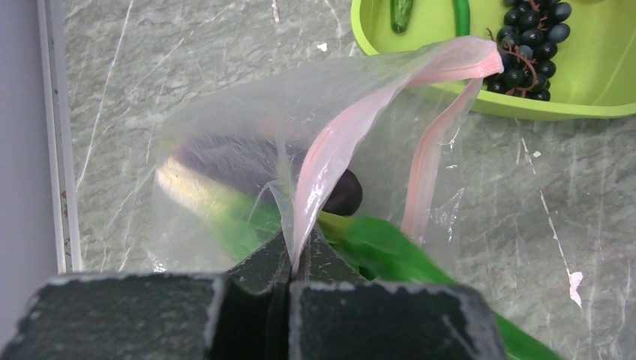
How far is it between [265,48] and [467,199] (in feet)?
0.931

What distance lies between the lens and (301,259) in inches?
3.63

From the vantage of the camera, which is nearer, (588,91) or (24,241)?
(588,91)

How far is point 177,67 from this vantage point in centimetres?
39.1

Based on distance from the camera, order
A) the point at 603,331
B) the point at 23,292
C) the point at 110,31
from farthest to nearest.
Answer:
the point at 110,31
the point at 23,292
the point at 603,331

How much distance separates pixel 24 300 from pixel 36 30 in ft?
1.205

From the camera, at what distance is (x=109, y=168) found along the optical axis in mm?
380

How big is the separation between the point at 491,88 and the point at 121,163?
42.2 cm

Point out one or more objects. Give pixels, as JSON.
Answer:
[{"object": "cucumber", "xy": [400, 11]}, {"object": "pink zipper", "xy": [352, 128]}, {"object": "clear zip-top bag", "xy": [225, 128]}, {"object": "purple eggplant", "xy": [225, 154]}, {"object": "leek", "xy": [199, 196]}]

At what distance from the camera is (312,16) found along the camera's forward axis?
0.383 meters

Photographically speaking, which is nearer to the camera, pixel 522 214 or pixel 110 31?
pixel 522 214

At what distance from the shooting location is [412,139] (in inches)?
13.69

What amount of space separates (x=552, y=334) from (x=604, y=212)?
13.0 centimetres

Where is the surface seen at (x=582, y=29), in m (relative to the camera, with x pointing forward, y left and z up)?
(0.344, -0.285, 0.164)

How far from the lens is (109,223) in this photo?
36.9 centimetres

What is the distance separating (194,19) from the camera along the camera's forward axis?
400 millimetres

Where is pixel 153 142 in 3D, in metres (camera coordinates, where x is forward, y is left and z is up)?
(0.379, 0.192, 0.046)

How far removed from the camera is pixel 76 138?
0.391 meters
